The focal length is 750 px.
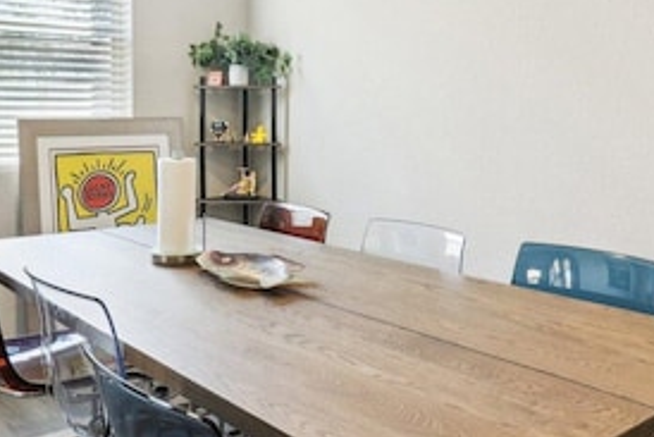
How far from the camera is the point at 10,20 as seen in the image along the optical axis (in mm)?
3501

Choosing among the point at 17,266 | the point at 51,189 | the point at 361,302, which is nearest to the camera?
the point at 361,302

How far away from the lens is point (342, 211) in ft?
12.7

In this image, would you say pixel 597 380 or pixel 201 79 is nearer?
pixel 597 380

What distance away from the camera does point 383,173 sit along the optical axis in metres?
3.62

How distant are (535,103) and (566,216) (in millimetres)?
444

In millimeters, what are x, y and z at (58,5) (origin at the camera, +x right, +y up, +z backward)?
(-1349, 1070, -3648)

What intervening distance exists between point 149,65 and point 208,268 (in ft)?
7.57

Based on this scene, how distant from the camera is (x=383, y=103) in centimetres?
357

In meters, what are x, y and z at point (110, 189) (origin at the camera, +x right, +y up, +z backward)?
(-1.08, 0.16, -3.78)

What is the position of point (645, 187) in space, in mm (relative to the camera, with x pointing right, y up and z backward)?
(1095, 116, -2594)

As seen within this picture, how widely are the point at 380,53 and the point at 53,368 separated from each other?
2238 mm

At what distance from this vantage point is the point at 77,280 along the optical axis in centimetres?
202

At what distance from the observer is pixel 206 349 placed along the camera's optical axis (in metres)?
1.48

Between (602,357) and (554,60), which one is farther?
(554,60)

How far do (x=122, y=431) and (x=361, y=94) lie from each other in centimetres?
266

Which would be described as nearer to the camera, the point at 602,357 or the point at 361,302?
the point at 602,357

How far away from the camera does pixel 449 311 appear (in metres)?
1.76

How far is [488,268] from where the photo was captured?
316 centimetres

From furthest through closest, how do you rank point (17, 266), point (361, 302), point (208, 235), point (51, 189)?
point (51, 189) > point (208, 235) > point (17, 266) > point (361, 302)

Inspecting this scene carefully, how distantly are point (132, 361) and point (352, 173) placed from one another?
239cm

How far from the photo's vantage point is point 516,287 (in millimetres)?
2015

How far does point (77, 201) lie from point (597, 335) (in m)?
2.76
